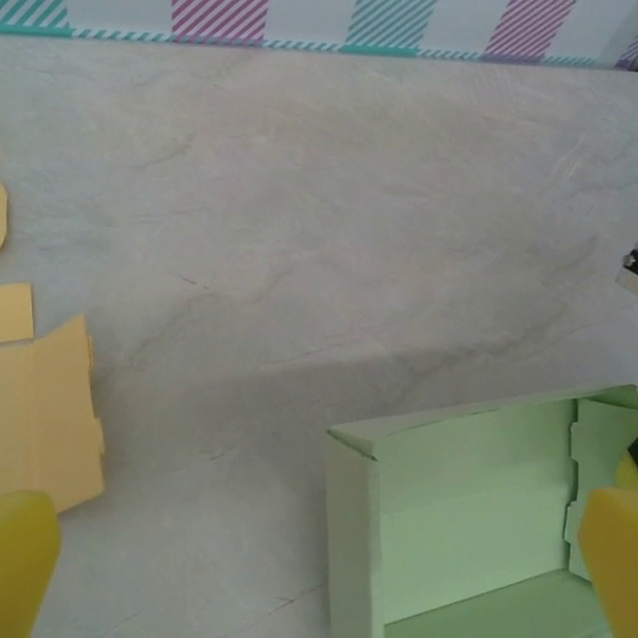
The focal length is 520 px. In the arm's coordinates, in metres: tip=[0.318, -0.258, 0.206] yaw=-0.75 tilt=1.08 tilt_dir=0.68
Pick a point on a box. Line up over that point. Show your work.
Box: pixel (449, 499)
Where the gripper would land: (214, 617)
Offset right in the image ~ 0.106 m
Offset up in the image ~ 0.049 m
Image right, in the arm's axes = (cos(yaw), sin(yaw)) = (cos(-0.75), sin(-0.75)) = (0.732, -0.682)
Image up, in the arm's axes = (-sin(yaw), cos(yaw)) = (0.682, 0.732)
Move = offset right * image right + offset up * image up = 0.106 * (0.732, -0.682) + 0.049 * (0.682, 0.732) = (0.111, -0.036) m
Goal = tip + move = (0.318, -0.258) + (0.111, -0.036) = (0.429, -0.294) m
Distance to move = sqrt(0.111**2 + (-0.036)**2) = 0.117 m
Lined up before the move (within 0.02 m)? 0.117 >= 0.02, so no
